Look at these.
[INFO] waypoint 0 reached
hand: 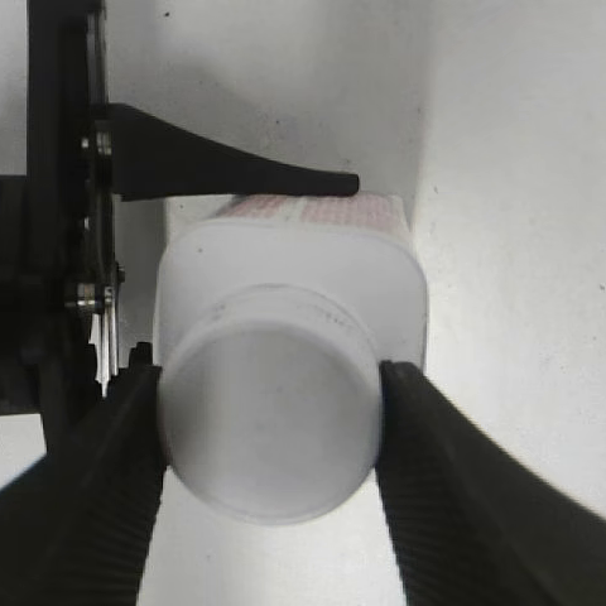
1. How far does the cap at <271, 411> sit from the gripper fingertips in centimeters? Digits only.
2.4
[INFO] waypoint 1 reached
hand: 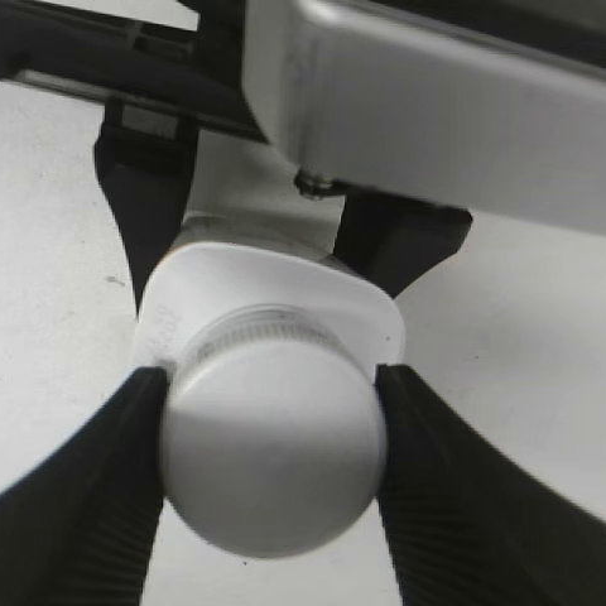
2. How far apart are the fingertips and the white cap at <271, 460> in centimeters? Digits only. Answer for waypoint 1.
2.8
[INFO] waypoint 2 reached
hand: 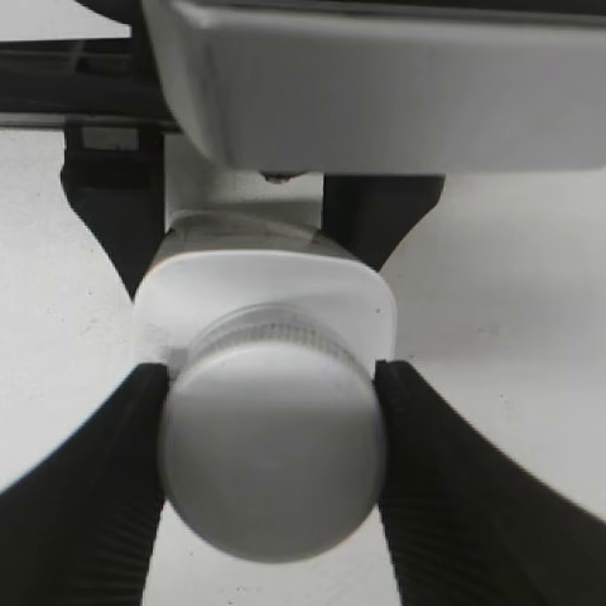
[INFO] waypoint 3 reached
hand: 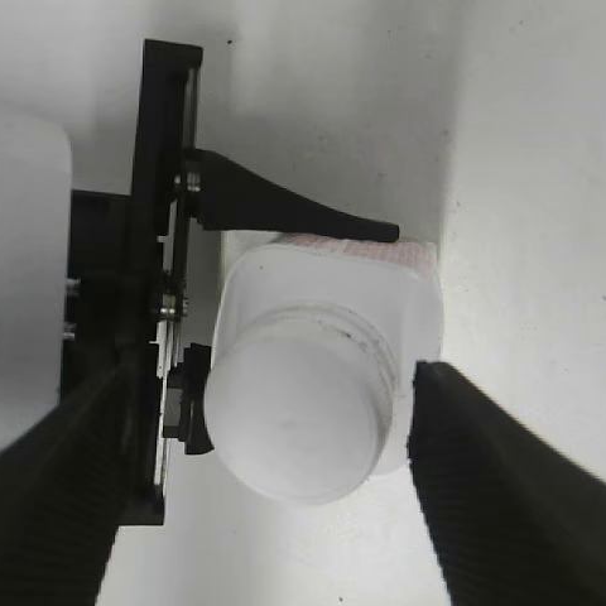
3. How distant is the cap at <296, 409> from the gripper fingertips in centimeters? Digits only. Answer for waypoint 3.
0.4
